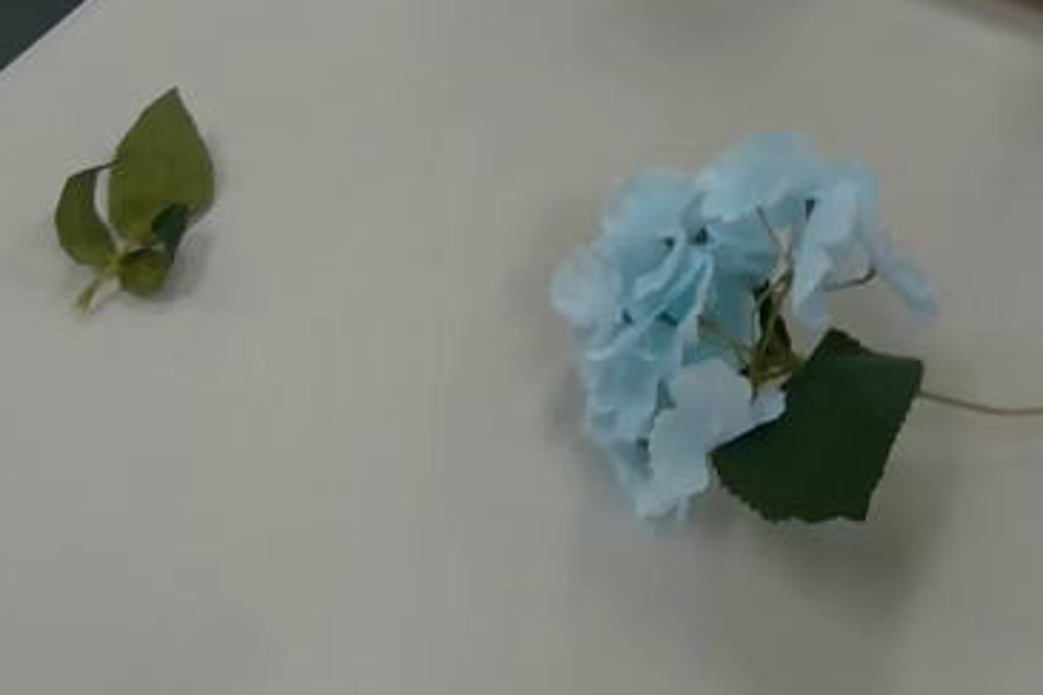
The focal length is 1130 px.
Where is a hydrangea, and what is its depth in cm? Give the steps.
Position in the image: (667, 316)
Endpoints: (585, 403), (864, 175)
Size in the image = sqrt((864 - 585)^2 + (403 - 175)^2) = 360 px
Actual size: about 14.3 cm
Depth = focal length * actual size / size in the image = 1130 * 14.3 / 360 = 44.9 cm
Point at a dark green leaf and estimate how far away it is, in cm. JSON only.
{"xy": [838, 424], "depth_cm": 40.9}
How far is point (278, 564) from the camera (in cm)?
41.9
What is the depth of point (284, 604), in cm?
41.0
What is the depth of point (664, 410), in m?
0.429
